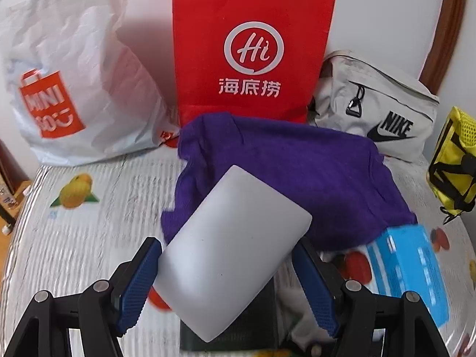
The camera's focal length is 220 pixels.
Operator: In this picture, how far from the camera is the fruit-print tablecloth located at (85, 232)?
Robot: 24.4 centimeters
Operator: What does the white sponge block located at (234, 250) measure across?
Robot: 5.1 centimeters
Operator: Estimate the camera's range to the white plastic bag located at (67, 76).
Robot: 17.7 centimeters
